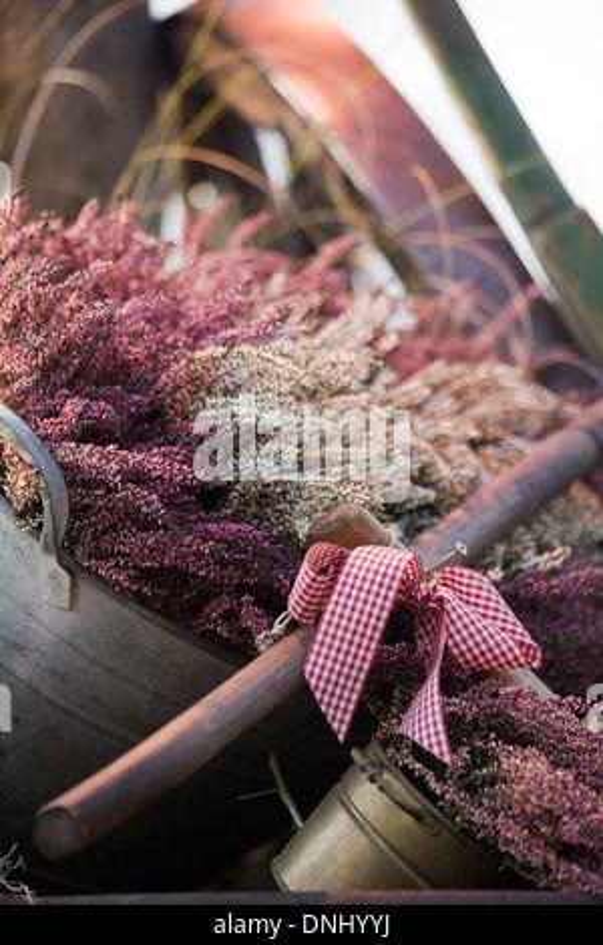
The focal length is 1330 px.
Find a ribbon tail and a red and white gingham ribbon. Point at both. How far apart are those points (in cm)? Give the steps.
Ribbon tail: at (431, 694), depth ≈ 97.3 cm
Red and white gingham ribbon: at (366, 620), depth ≈ 97.6 cm
Offset in the image plane ≈ 7.2 cm
Depth offset = 97.6 − 97.3 = 0.3 cm
Straight-line distance = √(offset in the image plane² + depth offset²) = √(7.2² + 0.3²) = 7.2 cm
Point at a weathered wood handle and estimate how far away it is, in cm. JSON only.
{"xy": [183, 736], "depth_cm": 88.8}
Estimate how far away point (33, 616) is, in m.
1.037
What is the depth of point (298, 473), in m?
1.127
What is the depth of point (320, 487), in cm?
110.7
